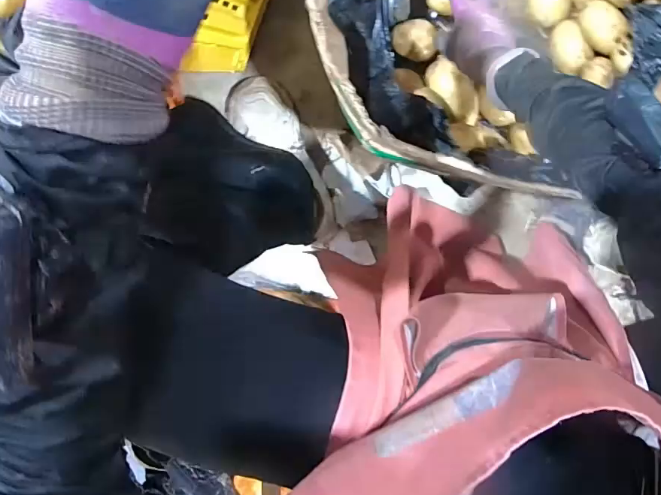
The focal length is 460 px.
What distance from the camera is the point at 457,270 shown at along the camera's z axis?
2.220 ft

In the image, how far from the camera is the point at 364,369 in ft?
1.274

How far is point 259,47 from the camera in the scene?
64.8 centimetres

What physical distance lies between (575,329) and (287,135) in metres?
0.443

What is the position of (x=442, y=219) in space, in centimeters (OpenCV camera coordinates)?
(16.9, -4.2, 68.5)

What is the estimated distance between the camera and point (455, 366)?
364 millimetres

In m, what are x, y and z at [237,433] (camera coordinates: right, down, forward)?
(-0.078, 0.145, 0.341)

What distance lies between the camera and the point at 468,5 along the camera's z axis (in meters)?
0.478

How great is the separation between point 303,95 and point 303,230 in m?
0.216

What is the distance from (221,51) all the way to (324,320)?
382 mm

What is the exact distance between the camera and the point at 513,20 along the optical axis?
0.570 meters

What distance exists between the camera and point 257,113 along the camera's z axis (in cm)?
62.3

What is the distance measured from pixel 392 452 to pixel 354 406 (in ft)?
0.347

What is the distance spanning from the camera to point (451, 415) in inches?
10.80

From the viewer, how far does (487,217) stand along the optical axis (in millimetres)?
685

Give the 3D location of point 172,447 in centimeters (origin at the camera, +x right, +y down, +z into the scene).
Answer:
(-12.6, 14.8, 31.4)
